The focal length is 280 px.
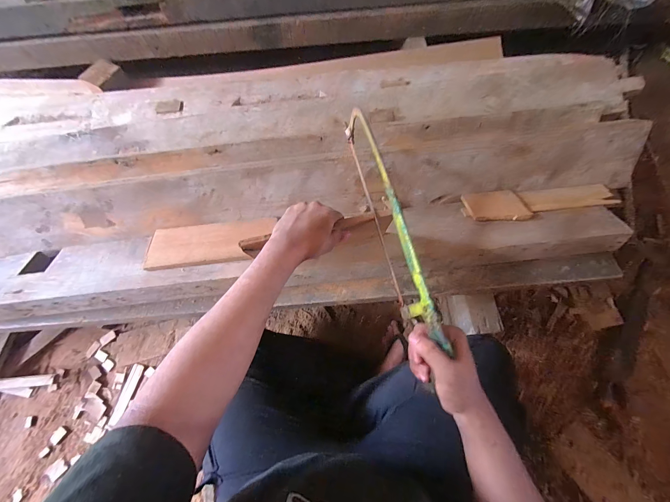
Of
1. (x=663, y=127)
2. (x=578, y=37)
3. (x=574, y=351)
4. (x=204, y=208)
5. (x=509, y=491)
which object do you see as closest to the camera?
(x=509, y=491)

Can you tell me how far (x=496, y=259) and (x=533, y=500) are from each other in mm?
366

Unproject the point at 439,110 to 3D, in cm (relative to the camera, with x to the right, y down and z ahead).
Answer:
(24.4, -32.8, 66.0)

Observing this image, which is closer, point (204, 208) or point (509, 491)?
point (509, 491)

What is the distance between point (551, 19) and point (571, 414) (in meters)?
1.13

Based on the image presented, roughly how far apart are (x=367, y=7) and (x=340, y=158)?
2.008 feet

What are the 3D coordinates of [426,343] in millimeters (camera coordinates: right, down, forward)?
(103, 104, 318)

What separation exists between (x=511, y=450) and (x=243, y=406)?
458 mm

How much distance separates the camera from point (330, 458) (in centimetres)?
40.6

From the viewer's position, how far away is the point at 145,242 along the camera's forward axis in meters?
0.59

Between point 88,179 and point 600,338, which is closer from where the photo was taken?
point 88,179

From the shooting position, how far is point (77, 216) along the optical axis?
0.58 m

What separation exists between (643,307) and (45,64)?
2.04m

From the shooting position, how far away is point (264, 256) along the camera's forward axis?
379 mm

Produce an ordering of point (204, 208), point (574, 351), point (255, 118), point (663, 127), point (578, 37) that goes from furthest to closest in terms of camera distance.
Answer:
1. point (663, 127)
2. point (578, 37)
3. point (574, 351)
4. point (255, 118)
5. point (204, 208)

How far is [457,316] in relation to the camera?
0.66 m

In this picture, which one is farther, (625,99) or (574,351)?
(574,351)

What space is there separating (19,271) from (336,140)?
0.71 metres

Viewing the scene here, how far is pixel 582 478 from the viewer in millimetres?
683

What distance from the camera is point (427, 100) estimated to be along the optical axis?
67.0cm

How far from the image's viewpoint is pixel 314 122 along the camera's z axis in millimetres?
666

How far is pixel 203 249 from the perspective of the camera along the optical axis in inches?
22.32

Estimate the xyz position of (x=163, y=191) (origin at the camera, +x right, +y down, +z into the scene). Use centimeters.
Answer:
(-35.2, -12.3, 58.1)
